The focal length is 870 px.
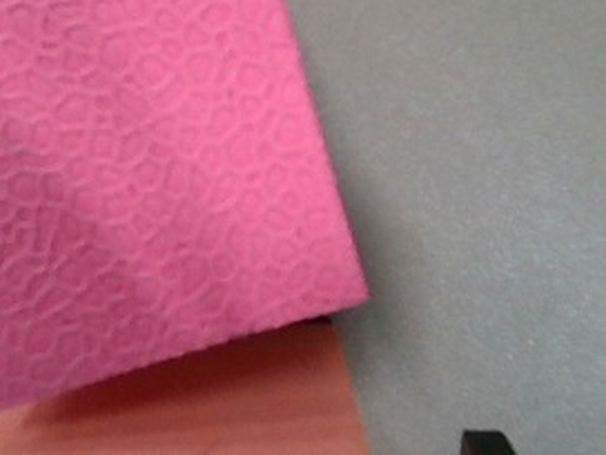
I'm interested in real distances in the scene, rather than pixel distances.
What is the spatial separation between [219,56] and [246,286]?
31mm

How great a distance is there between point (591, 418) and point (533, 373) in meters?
0.017

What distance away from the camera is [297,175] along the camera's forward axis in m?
0.117

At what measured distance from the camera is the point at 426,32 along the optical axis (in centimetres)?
17.3

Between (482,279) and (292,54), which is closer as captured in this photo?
(292,54)

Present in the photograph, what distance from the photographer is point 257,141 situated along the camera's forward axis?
0.380 feet

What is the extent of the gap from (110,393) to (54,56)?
60mm

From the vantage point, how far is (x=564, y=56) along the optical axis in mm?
176

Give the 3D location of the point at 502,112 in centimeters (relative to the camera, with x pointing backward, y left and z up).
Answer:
(-17.8, -4.1, 2.4)

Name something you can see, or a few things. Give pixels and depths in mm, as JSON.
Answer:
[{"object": "magenta block", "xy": [92, 172], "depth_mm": 115}]

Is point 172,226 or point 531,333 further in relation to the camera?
point 531,333

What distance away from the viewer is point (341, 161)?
0.178 metres

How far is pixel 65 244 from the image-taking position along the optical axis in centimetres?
11.7

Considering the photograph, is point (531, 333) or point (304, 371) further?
point (531, 333)

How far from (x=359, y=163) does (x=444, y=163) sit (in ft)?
0.058

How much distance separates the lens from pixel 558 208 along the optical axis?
18.4 cm

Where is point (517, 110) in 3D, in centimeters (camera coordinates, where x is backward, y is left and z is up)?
(-17.8, -4.4, 2.4)

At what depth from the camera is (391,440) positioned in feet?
0.633
